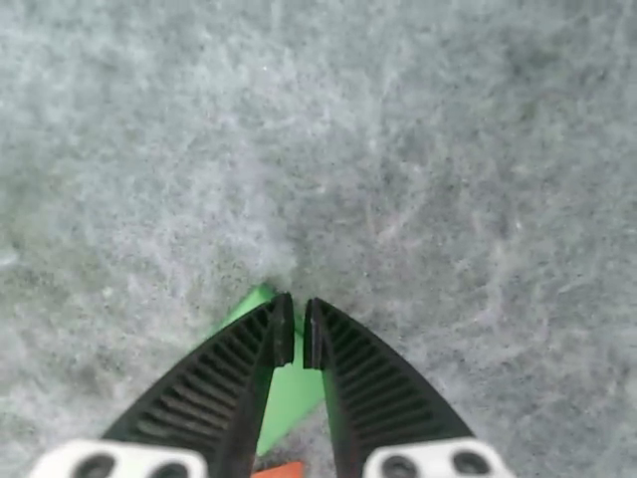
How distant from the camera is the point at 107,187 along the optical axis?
0.122 m

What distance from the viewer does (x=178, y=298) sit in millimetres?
129

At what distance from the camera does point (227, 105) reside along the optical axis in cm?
11.9

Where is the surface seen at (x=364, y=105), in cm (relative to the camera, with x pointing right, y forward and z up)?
(1.0, 11.9, 3.6)

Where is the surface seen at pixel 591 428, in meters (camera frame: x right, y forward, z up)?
(0.083, 0.142, -0.060)

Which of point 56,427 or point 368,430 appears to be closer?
point 368,430

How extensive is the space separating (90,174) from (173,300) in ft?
0.134

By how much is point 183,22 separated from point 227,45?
1.2 cm

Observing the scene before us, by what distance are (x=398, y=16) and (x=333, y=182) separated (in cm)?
4.5

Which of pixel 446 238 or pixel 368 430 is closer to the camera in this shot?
pixel 368 430

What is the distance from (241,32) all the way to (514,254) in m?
0.096

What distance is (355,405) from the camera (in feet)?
0.294

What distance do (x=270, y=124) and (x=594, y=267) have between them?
0.101 m

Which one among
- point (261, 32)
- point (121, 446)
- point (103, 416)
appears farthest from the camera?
point (103, 416)

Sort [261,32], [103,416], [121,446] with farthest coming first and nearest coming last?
1. [103,416]
2. [261,32]
3. [121,446]

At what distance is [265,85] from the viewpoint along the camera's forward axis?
11.8 centimetres

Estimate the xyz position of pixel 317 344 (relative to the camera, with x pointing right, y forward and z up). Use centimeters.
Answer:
(-0.3, 11.4, -2.6)

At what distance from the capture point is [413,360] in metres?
0.135

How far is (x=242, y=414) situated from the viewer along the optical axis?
3.44 inches

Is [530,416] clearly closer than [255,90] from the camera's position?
No

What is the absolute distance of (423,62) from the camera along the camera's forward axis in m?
0.118

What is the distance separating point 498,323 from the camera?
13.3 cm
